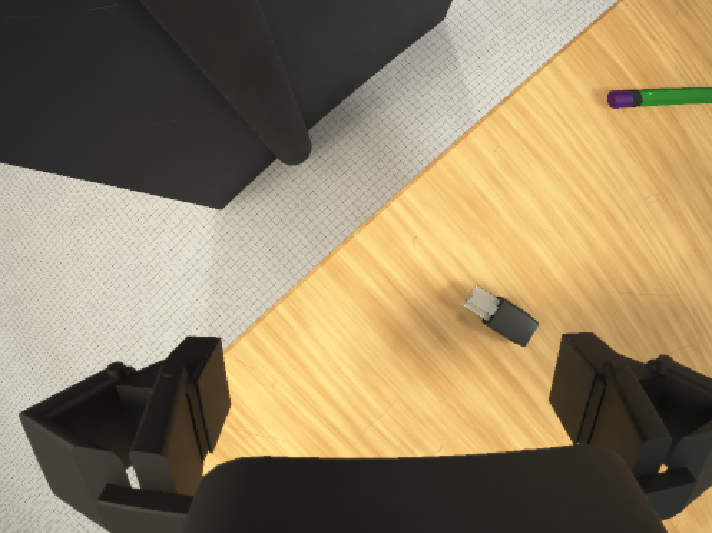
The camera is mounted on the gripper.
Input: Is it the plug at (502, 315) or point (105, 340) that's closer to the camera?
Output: the plug at (502, 315)
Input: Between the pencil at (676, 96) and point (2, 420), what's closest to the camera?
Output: Closer: the pencil at (676, 96)
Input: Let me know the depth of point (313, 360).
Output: 23.5 cm or so.
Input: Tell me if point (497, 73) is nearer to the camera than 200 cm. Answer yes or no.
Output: Yes
